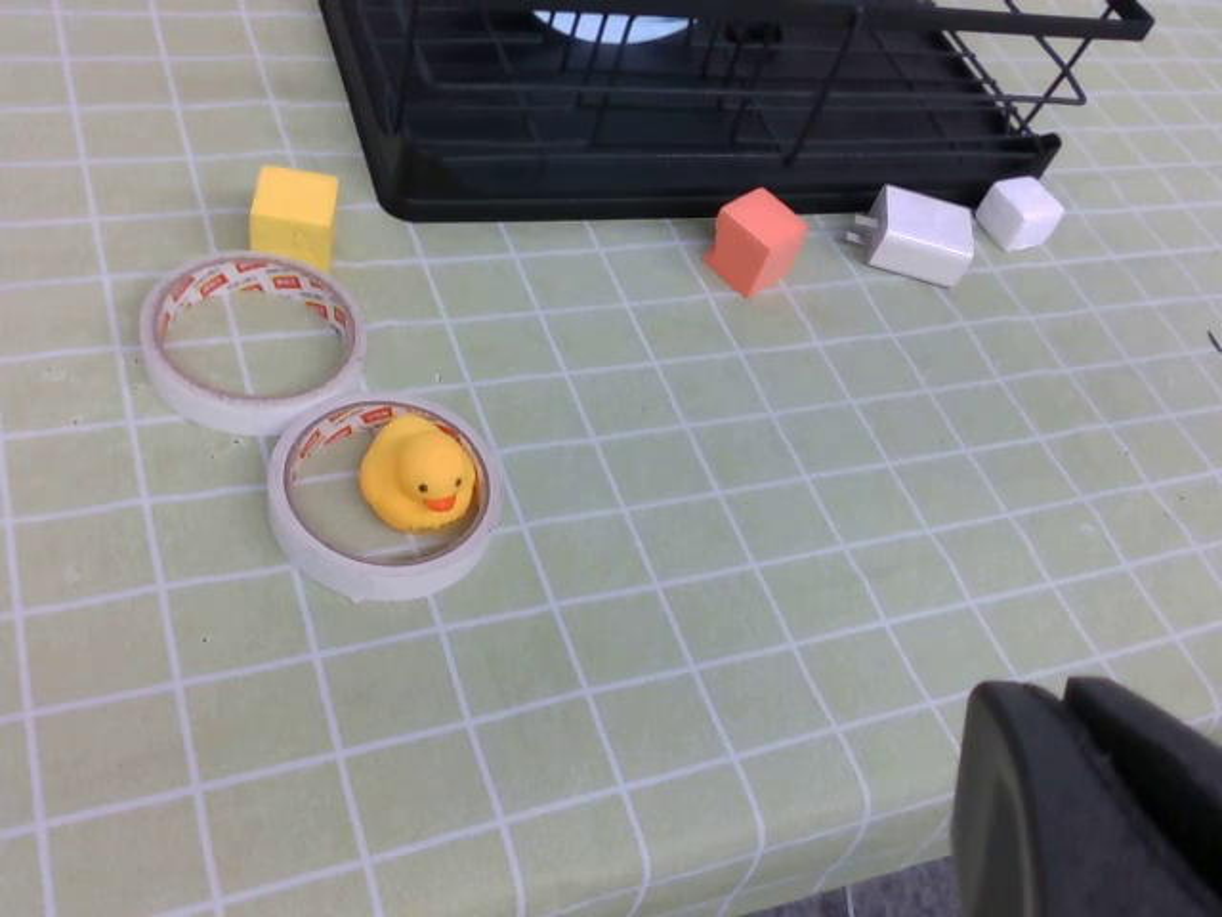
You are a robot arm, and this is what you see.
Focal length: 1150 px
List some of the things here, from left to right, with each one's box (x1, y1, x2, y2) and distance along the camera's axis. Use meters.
white tape roll: [139, 252, 367, 436]; 0.513 m
yellow cube: [250, 166, 338, 271]; 0.520 m
white tape roll: [267, 392, 504, 602]; 0.486 m
black dish rack: [321, 0, 1153, 222]; 0.596 m
yellow rubber duck: [359, 415, 475, 531]; 0.451 m
orange cube: [705, 187, 808, 298]; 0.593 m
white power adapter: [848, 185, 974, 287]; 0.641 m
white cube: [976, 176, 1065, 252]; 0.686 m

